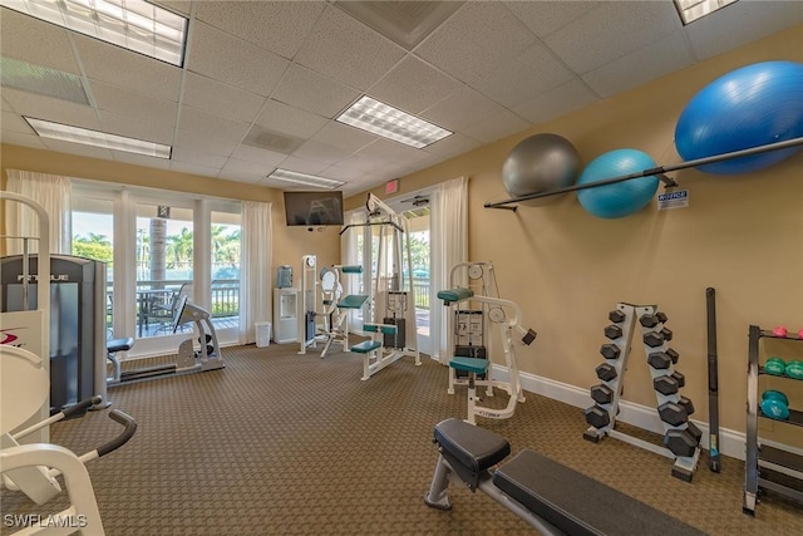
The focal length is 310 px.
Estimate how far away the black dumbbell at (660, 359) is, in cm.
214.8
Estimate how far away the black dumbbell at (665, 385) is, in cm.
210.5
